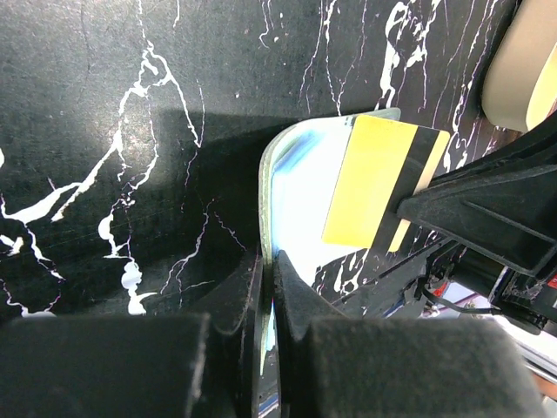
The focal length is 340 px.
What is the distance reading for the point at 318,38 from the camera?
0.158 metres

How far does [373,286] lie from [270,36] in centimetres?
26.1

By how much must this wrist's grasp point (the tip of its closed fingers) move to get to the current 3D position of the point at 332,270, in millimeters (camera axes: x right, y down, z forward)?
(48, 26, 109)

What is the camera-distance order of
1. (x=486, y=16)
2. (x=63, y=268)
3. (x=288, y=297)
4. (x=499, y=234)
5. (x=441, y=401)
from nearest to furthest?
(x=441, y=401)
(x=288, y=297)
(x=63, y=268)
(x=499, y=234)
(x=486, y=16)

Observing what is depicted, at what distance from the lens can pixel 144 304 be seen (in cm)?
15.0

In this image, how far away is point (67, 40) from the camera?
0.314ft

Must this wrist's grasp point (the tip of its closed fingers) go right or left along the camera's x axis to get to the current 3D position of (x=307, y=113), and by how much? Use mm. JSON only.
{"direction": "right", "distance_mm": 20}

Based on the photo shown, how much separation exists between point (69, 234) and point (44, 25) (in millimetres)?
64

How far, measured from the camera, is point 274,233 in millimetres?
134

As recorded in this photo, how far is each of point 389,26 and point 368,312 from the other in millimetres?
265

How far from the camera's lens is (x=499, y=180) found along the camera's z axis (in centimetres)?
17.7

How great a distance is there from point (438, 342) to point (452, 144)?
13.40 inches

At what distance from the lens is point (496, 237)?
194mm

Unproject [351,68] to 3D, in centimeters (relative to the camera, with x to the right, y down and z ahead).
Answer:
(4.2, -7.7, 18.2)

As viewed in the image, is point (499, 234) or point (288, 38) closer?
point (288, 38)

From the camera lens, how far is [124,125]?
0.115m

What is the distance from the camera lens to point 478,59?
28.9 cm

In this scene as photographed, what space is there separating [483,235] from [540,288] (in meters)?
0.285

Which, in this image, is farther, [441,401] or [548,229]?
[548,229]

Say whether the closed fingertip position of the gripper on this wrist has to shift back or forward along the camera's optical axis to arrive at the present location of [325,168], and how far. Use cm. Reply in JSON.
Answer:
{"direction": "forward", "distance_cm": 3.5}

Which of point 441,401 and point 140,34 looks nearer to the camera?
point 441,401

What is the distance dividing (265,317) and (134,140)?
0.080 meters

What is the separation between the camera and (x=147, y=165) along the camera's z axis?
0.126 m

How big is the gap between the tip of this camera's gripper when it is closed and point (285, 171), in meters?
0.039

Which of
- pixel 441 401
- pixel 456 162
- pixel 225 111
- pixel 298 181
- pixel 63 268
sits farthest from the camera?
pixel 456 162

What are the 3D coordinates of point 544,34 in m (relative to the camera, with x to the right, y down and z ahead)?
(0.223, -0.145, 0.277)

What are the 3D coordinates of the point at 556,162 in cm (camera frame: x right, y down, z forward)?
(13.6, -2.4, 16.2)
